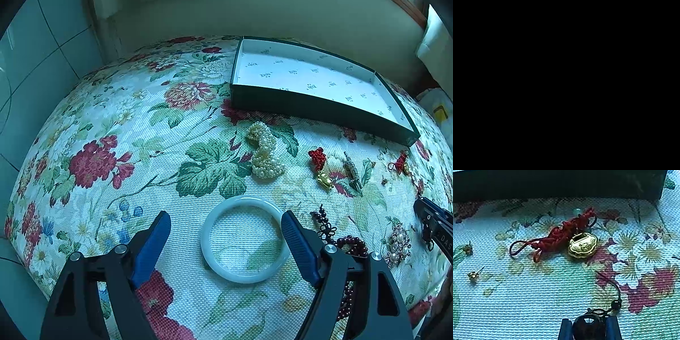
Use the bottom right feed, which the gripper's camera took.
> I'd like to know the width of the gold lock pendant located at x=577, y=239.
0.7 inches
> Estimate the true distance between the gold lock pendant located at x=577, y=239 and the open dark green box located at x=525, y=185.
2.6 inches
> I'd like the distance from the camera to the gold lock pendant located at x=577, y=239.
6.1 inches
